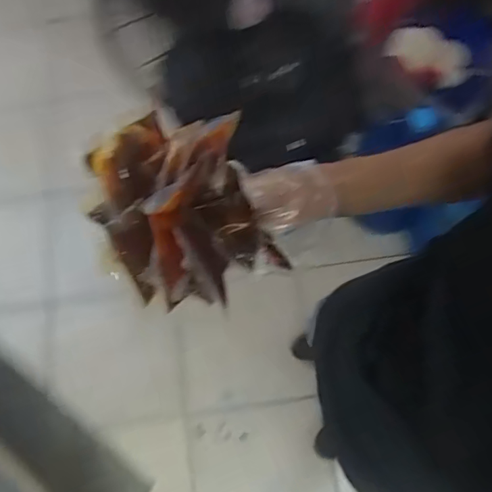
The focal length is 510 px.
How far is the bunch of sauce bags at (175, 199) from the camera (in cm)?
42.2
